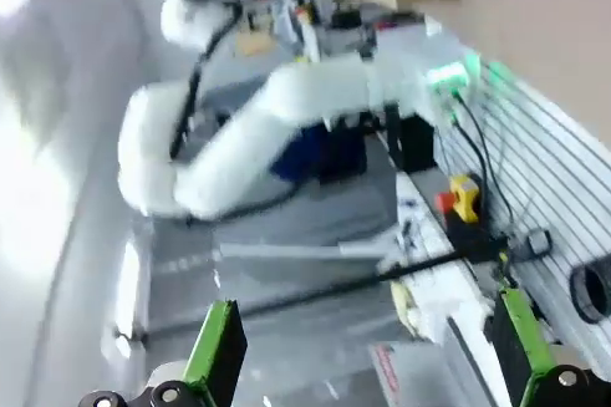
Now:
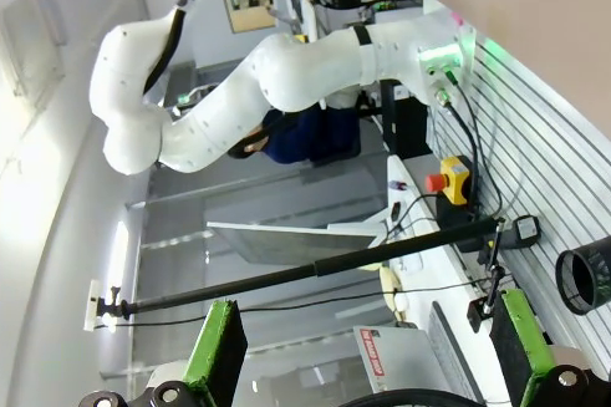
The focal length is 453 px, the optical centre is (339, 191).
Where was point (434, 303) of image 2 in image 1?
[449, 318]
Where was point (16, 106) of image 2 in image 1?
[23, 138]
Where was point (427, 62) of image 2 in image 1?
[433, 85]
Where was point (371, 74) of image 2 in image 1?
[377, 96]
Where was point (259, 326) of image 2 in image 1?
[270, 344]
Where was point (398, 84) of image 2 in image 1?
[404, 103]
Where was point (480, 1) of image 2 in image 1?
[486, 26]
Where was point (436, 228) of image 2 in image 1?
[447, 243]
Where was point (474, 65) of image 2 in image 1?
[480, 84]
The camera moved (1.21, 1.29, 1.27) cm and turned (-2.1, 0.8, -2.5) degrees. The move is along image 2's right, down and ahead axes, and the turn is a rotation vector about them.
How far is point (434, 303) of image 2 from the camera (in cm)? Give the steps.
In image 1: (449, 318)
Lens distortion: too large to triangulate
Estimated depth ≈ 103.0 cm
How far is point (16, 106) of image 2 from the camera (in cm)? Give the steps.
In image 1: (23, 138)
Lens distortion: too large to triangulate
Estimated depth ≈ 215.3 cm
